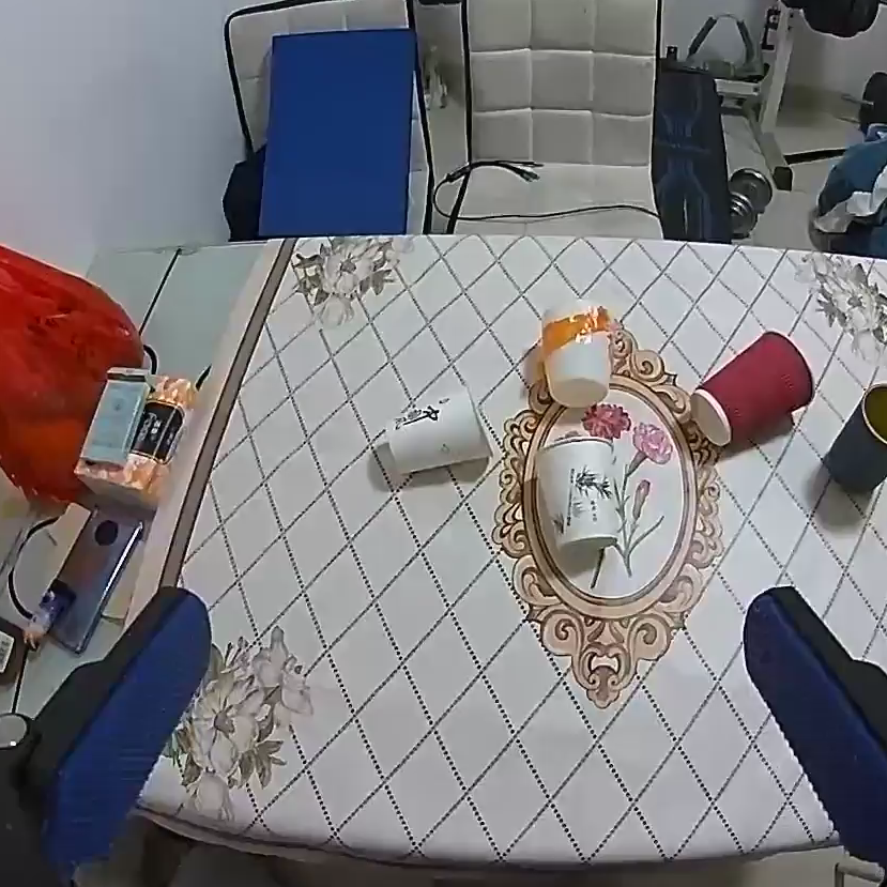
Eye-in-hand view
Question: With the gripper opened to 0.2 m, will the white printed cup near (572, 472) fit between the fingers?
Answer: yes

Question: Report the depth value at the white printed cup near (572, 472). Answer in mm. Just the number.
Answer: 576

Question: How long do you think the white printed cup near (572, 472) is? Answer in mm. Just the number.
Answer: 96

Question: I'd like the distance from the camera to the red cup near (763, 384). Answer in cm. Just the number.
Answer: 61

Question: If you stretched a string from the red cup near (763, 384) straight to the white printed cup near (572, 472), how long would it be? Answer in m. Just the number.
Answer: 0.22

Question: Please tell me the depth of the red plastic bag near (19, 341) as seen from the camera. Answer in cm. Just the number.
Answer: 58

